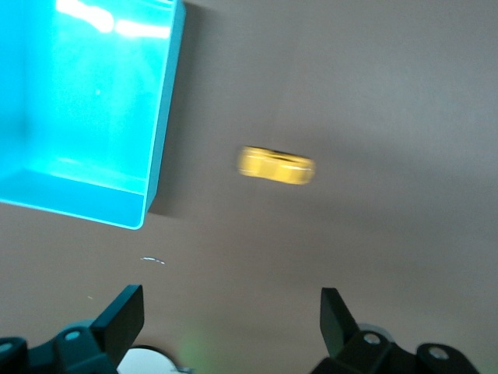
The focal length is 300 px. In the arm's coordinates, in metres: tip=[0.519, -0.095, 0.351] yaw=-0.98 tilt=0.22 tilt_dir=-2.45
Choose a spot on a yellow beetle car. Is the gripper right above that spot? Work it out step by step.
Yellow beetle car: at (260, 163)
Going straight down, the gripper lands at: (239, 162)
Error right in the image ≈ 0.035 m
Error up in the image ≈ 0.000 m
Image right, in the arm's axes = (cos(yaw), sin(yaw)) = (cos(-0.98), sin(-0.98)) = (0.557, -0.830)
Image up, in the arm's axes = (-sin(yaw), cos(yaw)) = (0.830, 0.557)
Move = error right × image right + error up × image up = 0.035 × (0.557, -0.830) + 0.000 × (0.830, 0.557) = (0.019, -0.029) m
Target = tip + move = (0.519, -0.095) + (0.019, -0.029) = (0.538, -0.124) m
Distance to move = √(0.019² + (-0.029)²) = 0.035 m
Lined up (within 0.02 m)? 0.035 ≥ 0.02, so no
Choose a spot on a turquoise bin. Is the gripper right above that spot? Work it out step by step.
Turquoise bin: at (89, 65)
Going straight down, the gripper lands at: (239, 162)
Error right in the image ≈ -0.223 m
Error up in the image ≈ 0.158 m
Image right, in the arm's axes = (cos(yaw), sin(yaw)) = (cos(-0.98), sin(-0.98)) = (0.557, -0.830)
Image up, in the arm's axes = (-sin(yaw), cos(yaw)) = (0.830, 0.557)
Move = error right × image right + error up × image up = -0.223 × (0.557, -0.830) + 0.158 × (0.830, 0.557) = (0.007, 0.273) m
Target = tip + move = (0.519, -0.095) + (0.007, 0.273) = (0.526, 0.178) m
Distance to move = √(0.007² + 0.273²) = 0.273 m
Lined up (within 0.02 m)? 0.273 ≥ 0.02, so no
